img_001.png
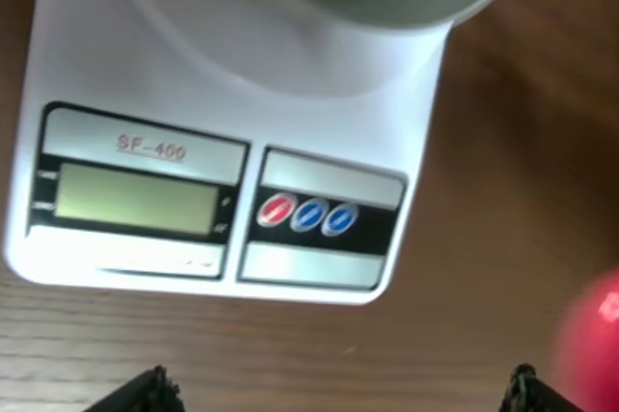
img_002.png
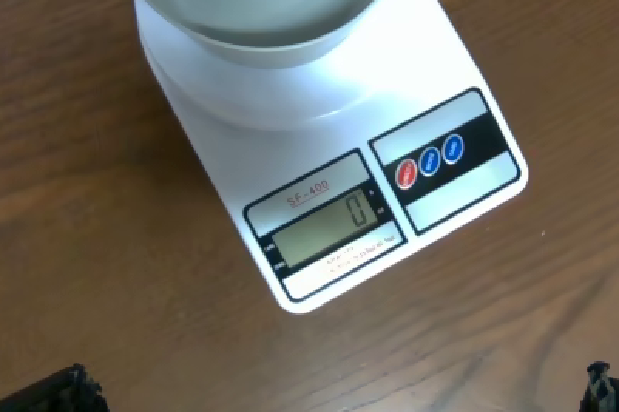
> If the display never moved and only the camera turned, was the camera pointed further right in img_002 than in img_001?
No
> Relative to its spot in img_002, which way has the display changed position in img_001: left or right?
Left
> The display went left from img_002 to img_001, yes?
Yes
